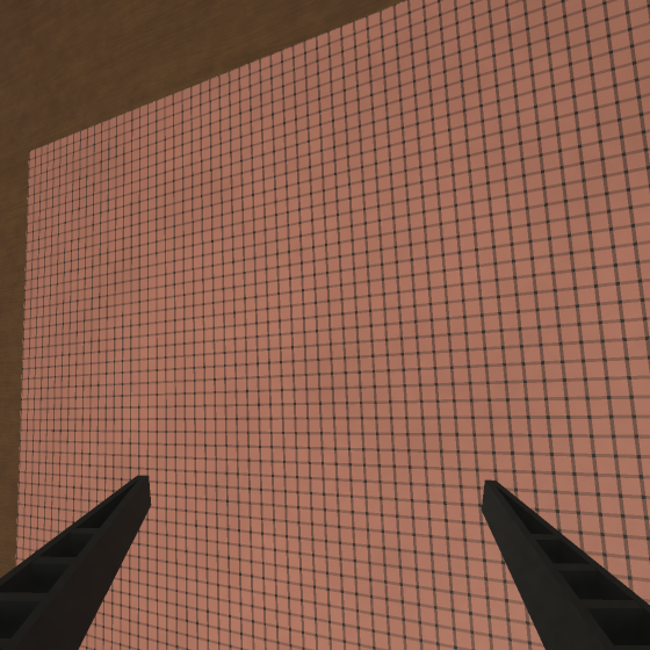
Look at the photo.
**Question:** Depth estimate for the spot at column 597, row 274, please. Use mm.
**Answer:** 220 mm

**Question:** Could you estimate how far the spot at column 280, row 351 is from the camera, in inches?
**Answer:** 12 in

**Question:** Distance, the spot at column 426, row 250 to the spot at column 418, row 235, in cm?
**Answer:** 1 cm

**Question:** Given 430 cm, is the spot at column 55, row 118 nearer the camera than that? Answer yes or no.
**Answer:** yes

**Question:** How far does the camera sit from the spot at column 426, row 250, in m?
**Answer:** 0.26 m

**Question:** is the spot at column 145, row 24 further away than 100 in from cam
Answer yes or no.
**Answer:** no

